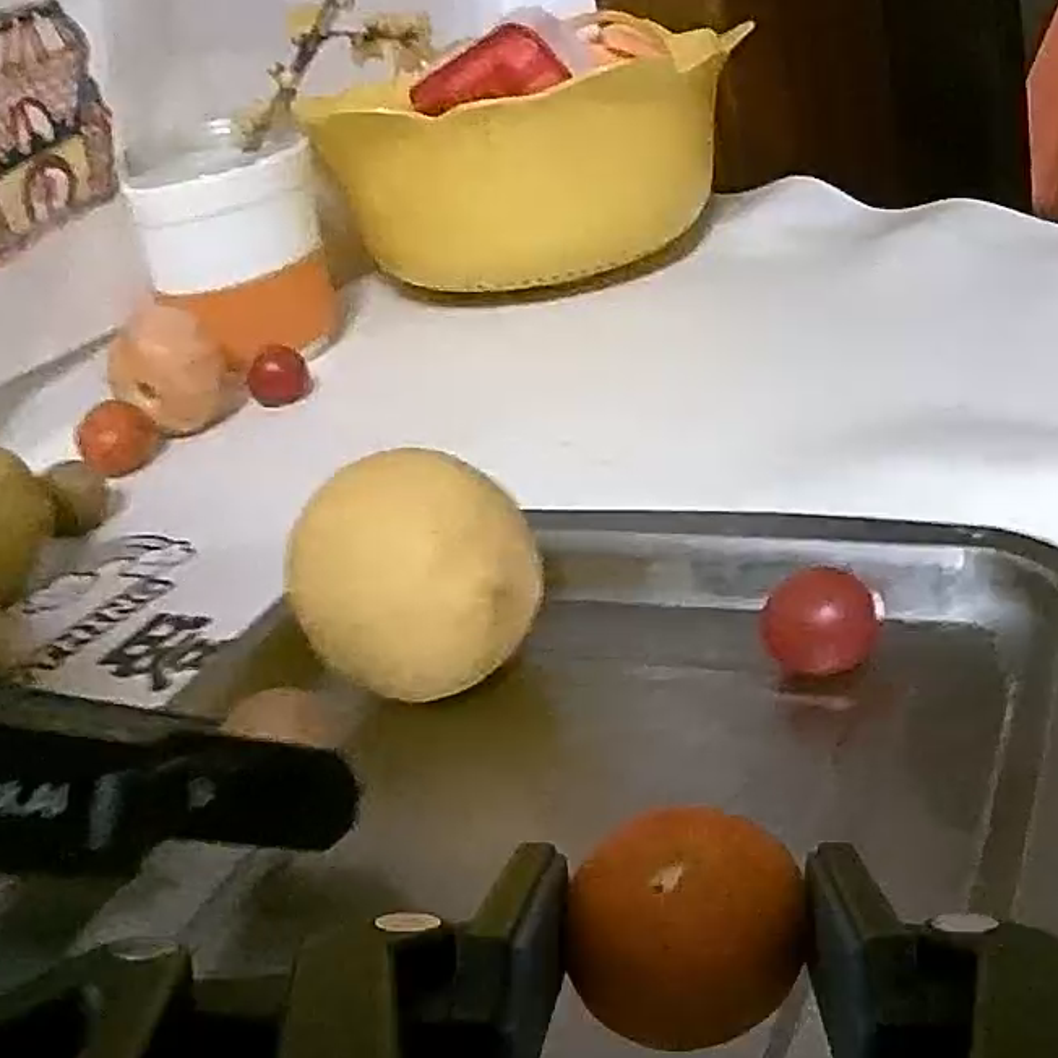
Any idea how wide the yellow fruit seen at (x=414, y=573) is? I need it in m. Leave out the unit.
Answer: 0.056
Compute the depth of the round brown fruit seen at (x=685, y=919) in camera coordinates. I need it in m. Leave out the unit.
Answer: 0.121
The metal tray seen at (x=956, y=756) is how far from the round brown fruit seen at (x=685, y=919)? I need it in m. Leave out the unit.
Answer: 0.127
